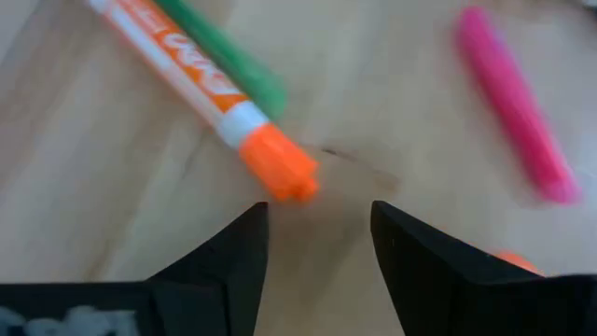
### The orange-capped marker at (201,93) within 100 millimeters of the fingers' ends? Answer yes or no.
Yes.

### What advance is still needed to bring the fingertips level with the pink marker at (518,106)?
23 millimeters.

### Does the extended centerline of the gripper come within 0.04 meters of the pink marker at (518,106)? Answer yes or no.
No.

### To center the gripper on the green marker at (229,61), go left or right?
Left.

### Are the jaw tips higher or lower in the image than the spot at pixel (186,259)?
Higher.

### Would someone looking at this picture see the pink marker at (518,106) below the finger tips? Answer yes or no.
No.

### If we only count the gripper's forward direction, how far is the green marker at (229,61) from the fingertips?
32 millimeters.

